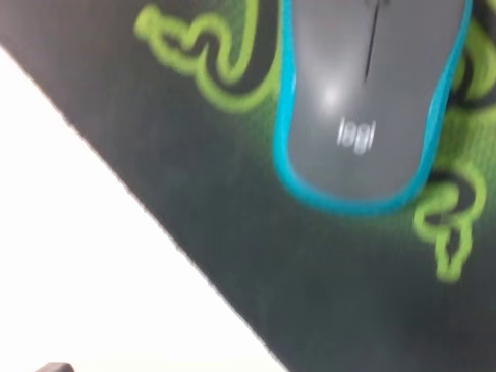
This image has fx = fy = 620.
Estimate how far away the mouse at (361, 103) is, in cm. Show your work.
Real size: about 5.3 cm
Edges: (279, 97), (444, 110)
Size in pixels = sqrt((444 - 279)^2 + (110 - 97)^2) = 166 px
Depth = focal length * real size / size in pixels = 620 * 5.3 / 166 = 19.8 cm
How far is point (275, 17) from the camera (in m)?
0.219
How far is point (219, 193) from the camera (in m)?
0.239
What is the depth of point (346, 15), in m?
0.184
